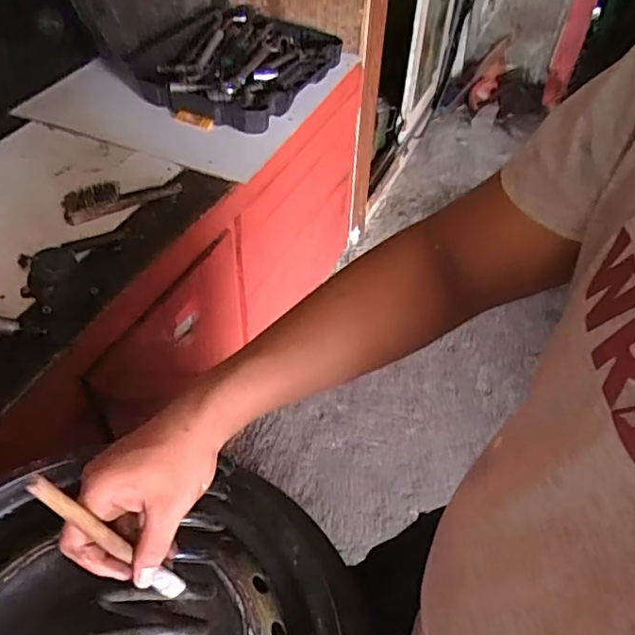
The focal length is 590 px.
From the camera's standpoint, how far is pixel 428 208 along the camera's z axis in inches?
89.26

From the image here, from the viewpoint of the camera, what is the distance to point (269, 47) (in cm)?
141.6

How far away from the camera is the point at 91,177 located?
1.10 m

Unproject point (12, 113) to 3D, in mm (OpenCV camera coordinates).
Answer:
(-632, -419, 1238)

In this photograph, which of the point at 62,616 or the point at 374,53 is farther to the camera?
the point at 374,53

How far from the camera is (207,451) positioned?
394mm

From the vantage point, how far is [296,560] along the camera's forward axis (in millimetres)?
540

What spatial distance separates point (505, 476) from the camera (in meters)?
0.33

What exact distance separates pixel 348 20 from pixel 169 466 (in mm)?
1323

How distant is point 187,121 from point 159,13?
40.5 centimetres

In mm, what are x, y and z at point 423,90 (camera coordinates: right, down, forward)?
(414, -888, 2351)

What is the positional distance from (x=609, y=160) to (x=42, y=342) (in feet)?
2.59

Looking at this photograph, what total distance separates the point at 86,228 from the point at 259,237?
0.43 m

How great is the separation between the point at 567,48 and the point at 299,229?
5.245 ft

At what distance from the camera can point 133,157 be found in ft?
3.74

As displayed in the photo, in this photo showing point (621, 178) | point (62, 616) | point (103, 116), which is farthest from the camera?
point (103, 116)

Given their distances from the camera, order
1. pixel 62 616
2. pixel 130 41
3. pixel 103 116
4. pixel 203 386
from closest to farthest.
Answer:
1. pixel 203 386
2. pixel 62 616
3. pixel 103 116
4. pixel 130 41

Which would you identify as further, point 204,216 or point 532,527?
point 204,216

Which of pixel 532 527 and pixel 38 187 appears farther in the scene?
pixel 38 187

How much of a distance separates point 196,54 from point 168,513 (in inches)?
47.11

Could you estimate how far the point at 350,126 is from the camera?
5.302 feet

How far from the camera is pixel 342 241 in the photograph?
1878 mm

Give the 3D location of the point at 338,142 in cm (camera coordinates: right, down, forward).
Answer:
(5.4, -46.0, 157.5)
